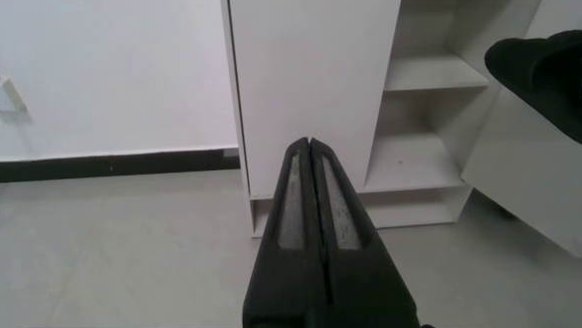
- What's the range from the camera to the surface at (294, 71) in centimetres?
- about 41.8 centimetres
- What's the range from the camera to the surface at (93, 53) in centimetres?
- about 58.4 centimetres
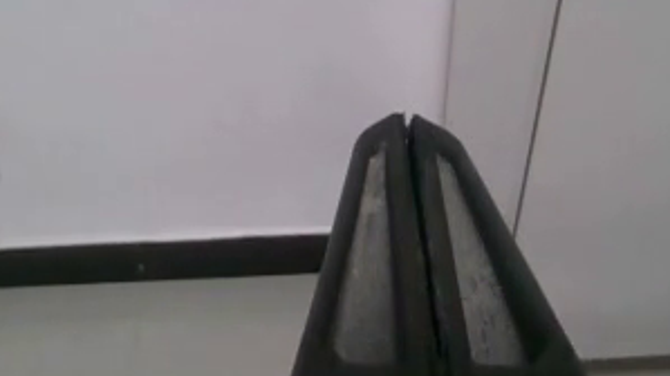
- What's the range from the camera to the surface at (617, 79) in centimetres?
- about 43.6 centimetres
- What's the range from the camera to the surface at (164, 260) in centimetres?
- about 79.3 centimetres
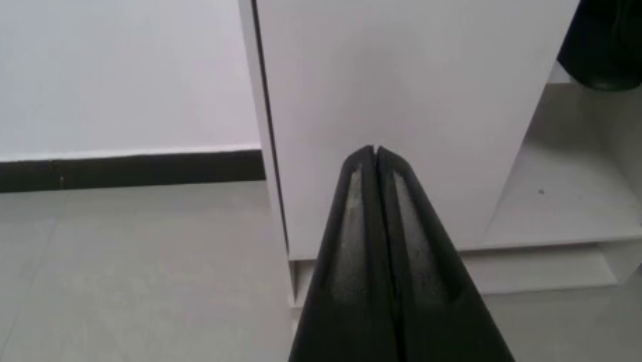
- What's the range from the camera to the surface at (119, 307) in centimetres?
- about 55.2 centimetres
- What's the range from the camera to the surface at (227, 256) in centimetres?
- about 59.2 centimetres
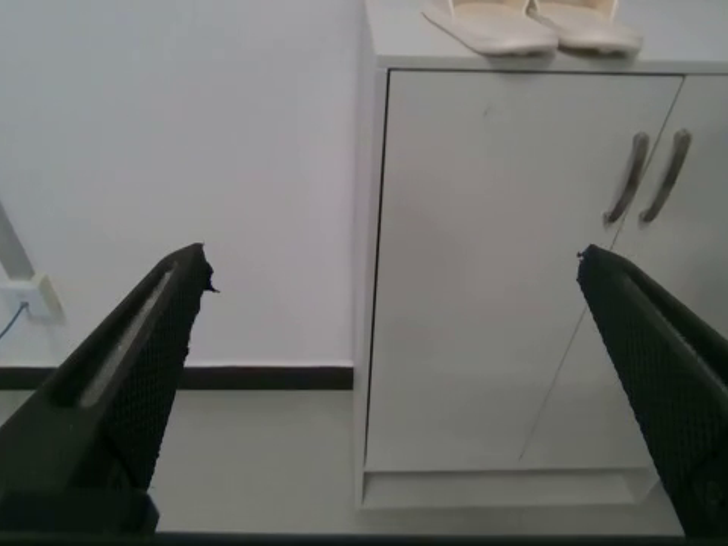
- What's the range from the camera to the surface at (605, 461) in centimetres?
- about 67.7 centimetres
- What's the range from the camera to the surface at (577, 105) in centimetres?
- about 34.8 centimetres
